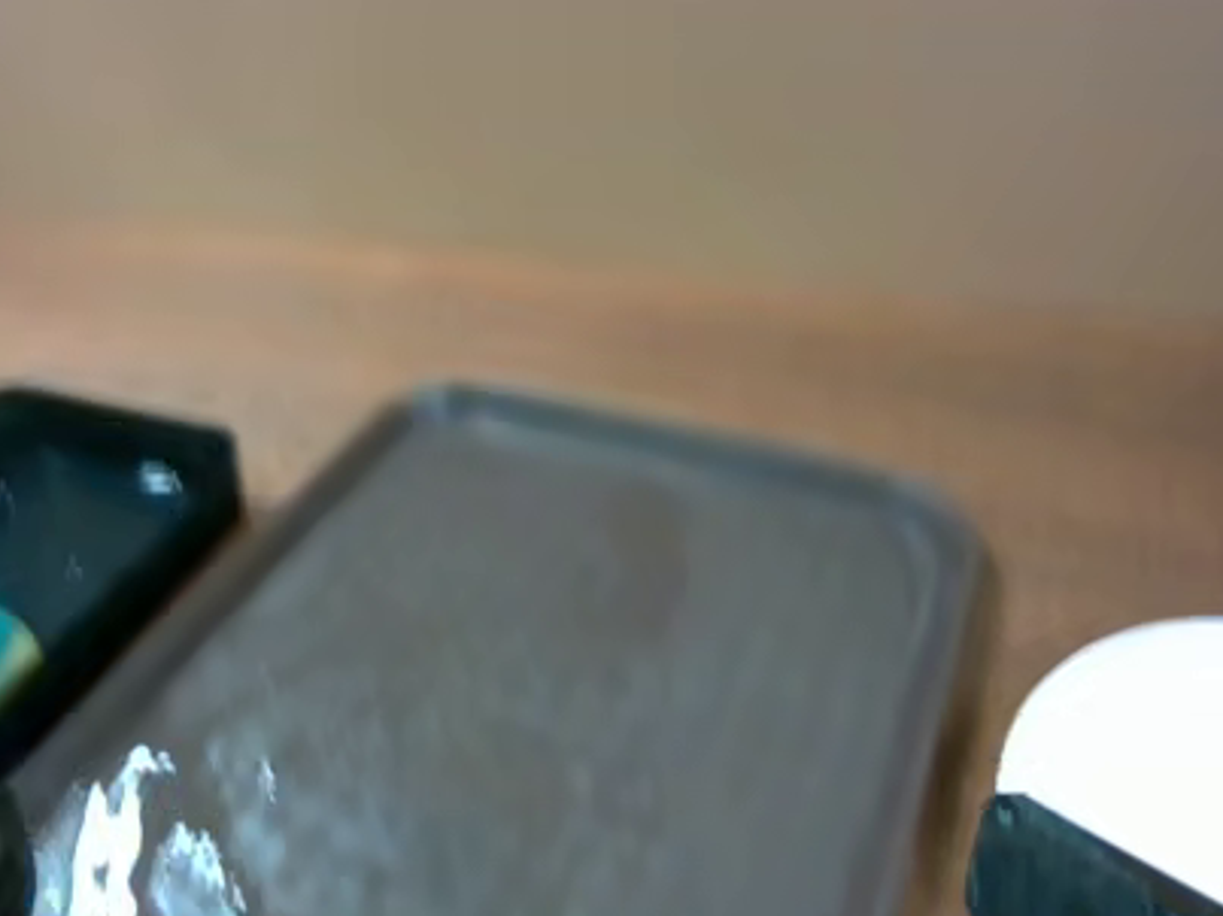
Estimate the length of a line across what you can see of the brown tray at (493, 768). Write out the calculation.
Physical size ~ 33.4 cm
Opposite edges: (80, 706), (942, 706)
Size in pixels = 942 - 80 = 862 px
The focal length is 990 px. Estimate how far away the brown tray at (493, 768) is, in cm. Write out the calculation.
Distance = focal length * physical size / size in pixels = 990 * 33.4 / 862 = 38.4 cm
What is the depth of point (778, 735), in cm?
36.2
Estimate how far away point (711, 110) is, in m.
0.565
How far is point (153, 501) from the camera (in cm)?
51.2
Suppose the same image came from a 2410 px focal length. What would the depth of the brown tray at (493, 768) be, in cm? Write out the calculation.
Distance = focal length * physical size / size in pixels = 2410 * 33.4 / 862 = 93.4 cm
